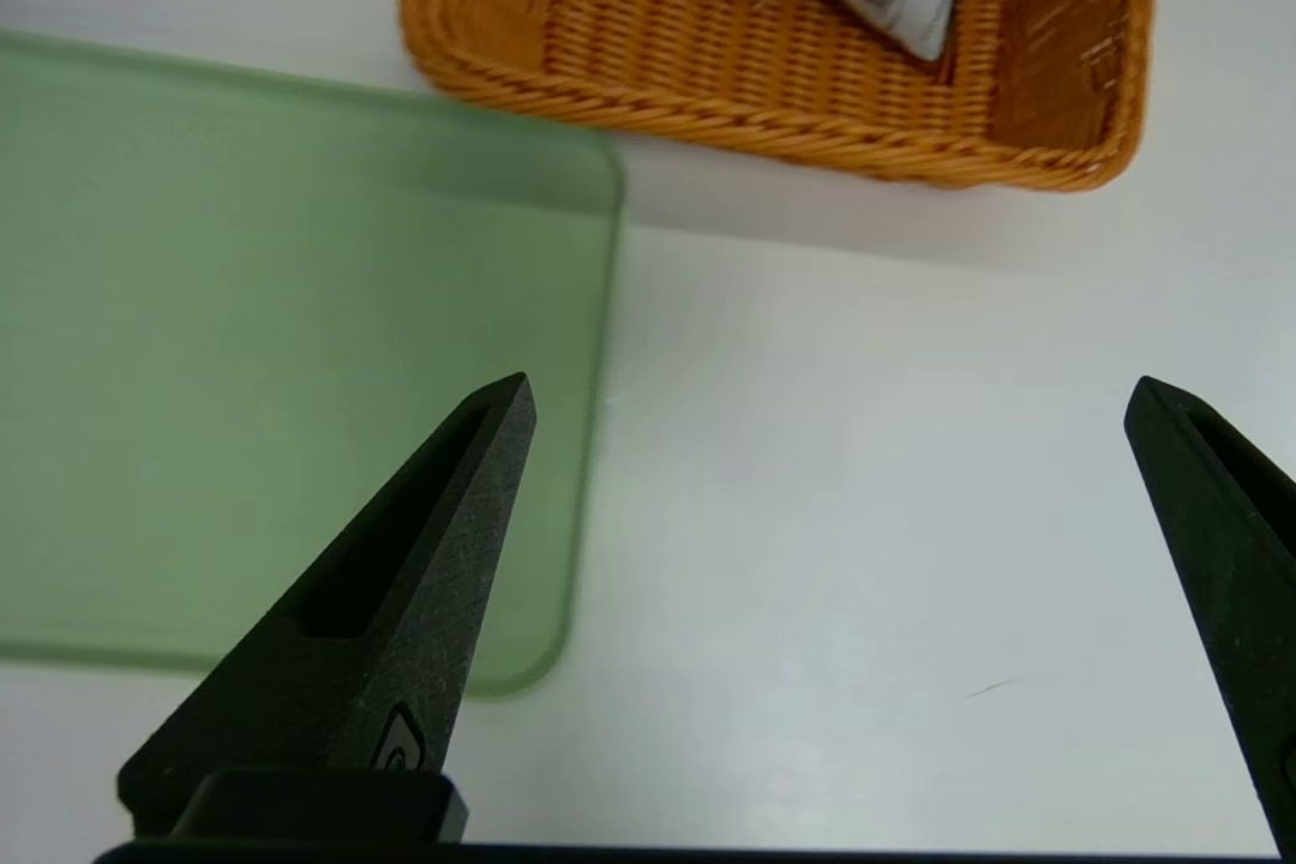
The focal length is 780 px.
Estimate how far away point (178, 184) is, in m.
0.35
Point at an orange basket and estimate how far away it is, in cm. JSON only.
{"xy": [757, 76], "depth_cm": 38.2}
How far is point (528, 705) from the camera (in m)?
0.35
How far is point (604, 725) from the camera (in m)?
0.35
